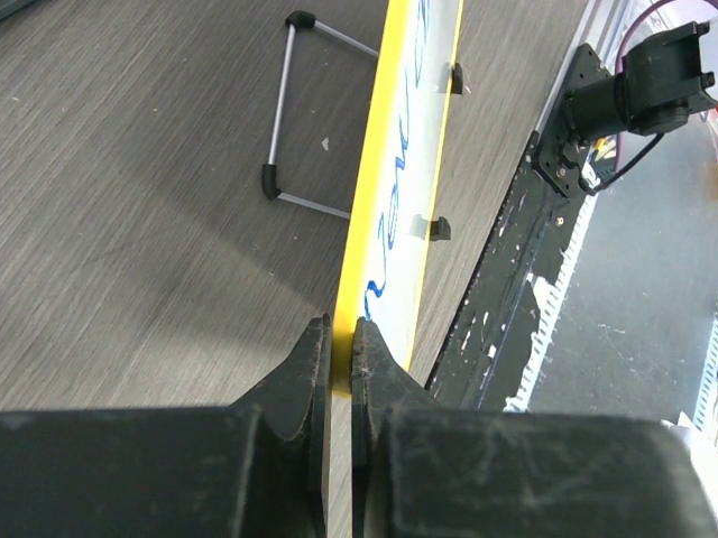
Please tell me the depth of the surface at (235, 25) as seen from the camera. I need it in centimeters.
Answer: about 35.6 cm
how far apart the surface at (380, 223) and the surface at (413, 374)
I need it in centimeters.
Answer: about 29.6 cm
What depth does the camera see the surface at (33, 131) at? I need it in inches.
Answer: about 11.0 in
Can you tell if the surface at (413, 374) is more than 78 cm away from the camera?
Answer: no
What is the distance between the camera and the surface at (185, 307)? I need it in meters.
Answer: about 0.322 m
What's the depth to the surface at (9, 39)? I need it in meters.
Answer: about 0.276 m
